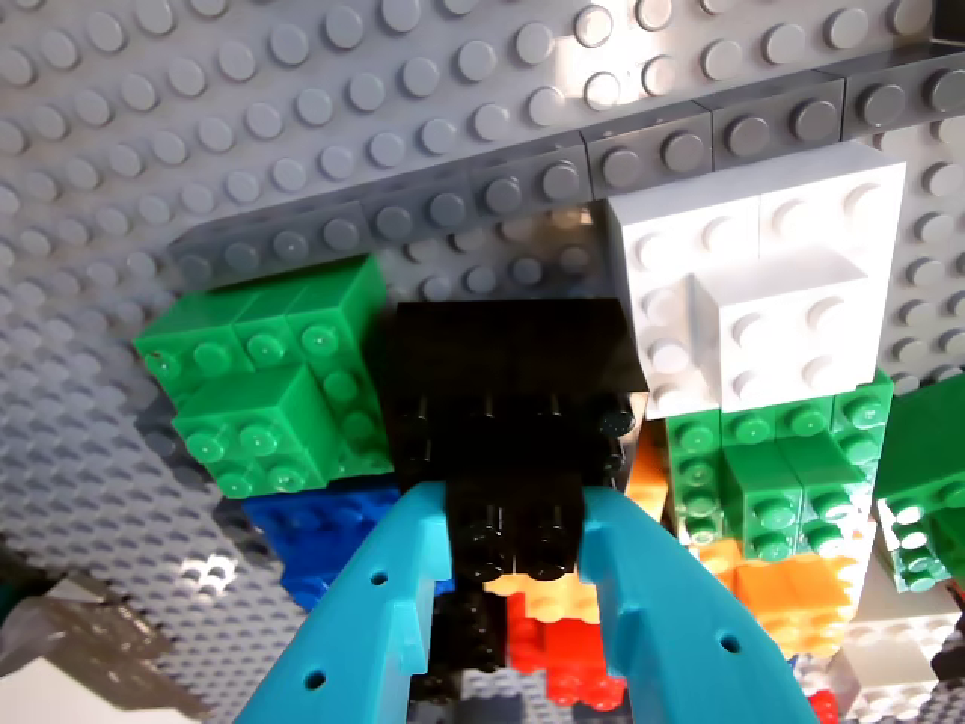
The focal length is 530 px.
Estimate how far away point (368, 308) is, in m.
0.08
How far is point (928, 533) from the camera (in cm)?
8.5
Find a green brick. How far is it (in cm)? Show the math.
Pixel: (762, 496)
Endpoints: (762, 444), (762, 558)
Size in the image = 558 - 444 = 114 px
Physical size ≈ 1.6 cm
Depth = focal length × physical size / size in the image = 530 × 1.6 / 114 = 7.4 cm
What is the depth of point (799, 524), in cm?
7.1
